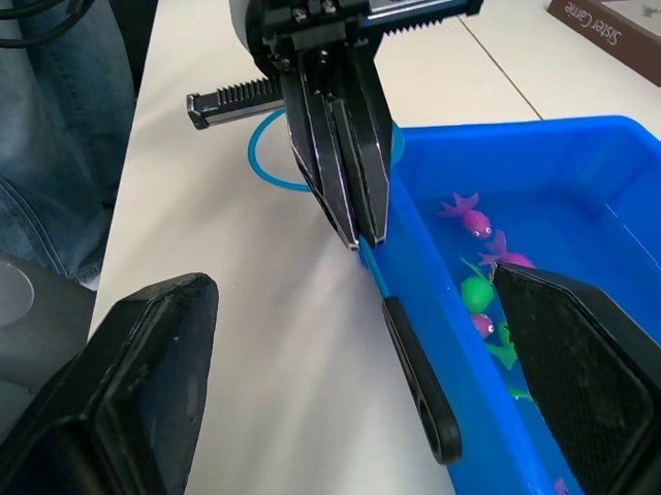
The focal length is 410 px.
As far as I can tell, point [293, 337] is 8.9 in from the camera.
The estimated depth of point [189, 456] from the camera is 3.0 in.
The estimated depth of point [470, 221] from the camera is 10.4 in.
The depth of point [245, 296] exceeds that of point [319, 151] by 4.2 in.
Point [322, 92] lies at roughly 5.6 in from the camera.
